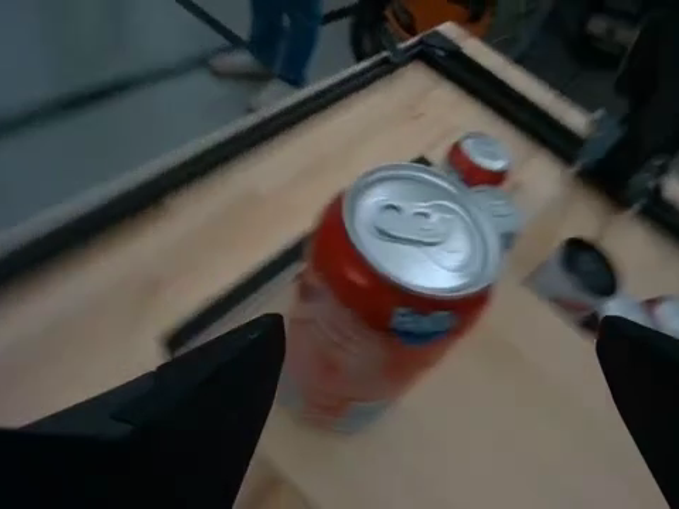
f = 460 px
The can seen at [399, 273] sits 1in from the gripper's fingertips.
